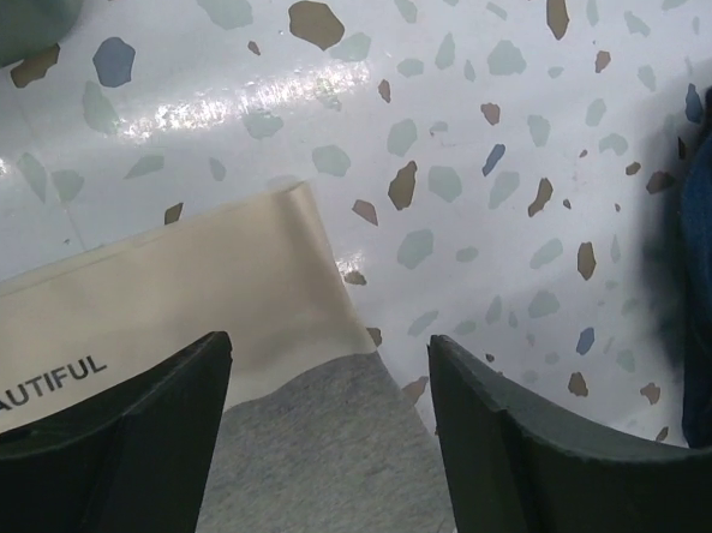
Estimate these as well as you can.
the cloth at (705, 205) lateral side relative to the gripper: right
lens-to-grey fabric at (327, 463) distance: 21 centimetres
the cloth at (705, 205) forward distance from tips along the gripper's pointing direction: 9 centimetres
